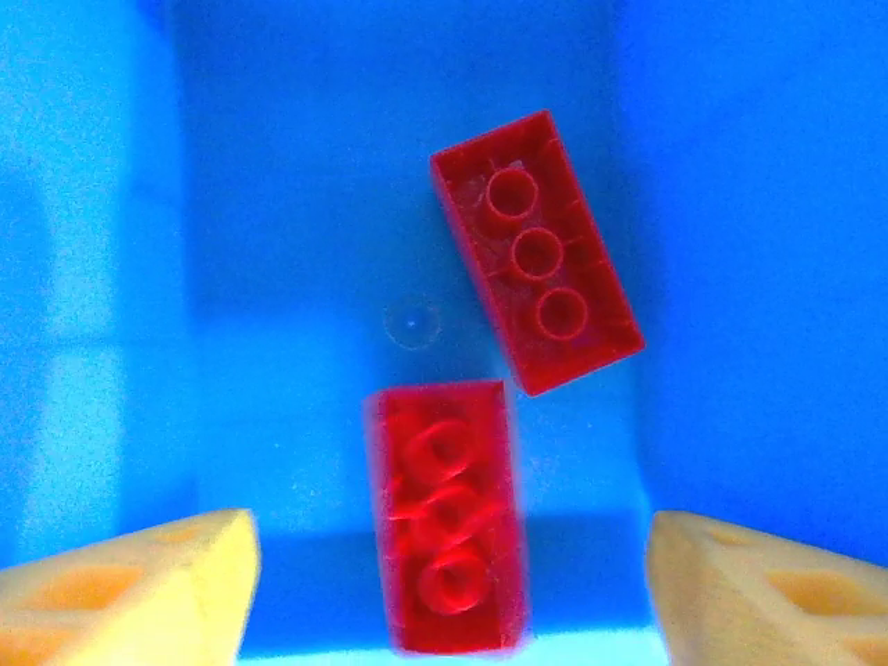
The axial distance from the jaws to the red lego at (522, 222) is 58mm.
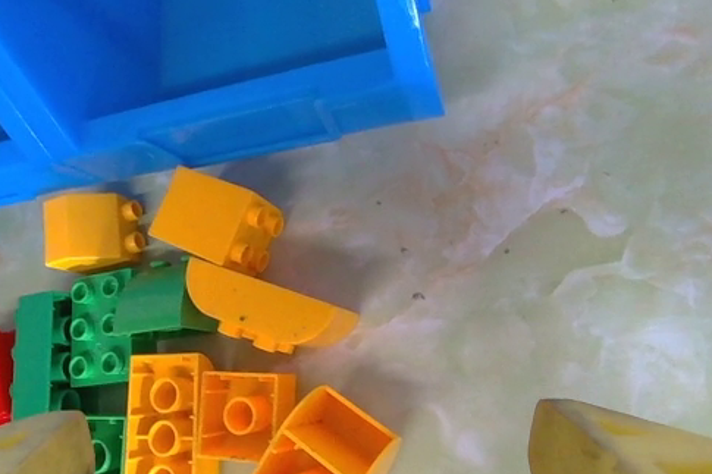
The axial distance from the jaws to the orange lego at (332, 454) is 68mm.
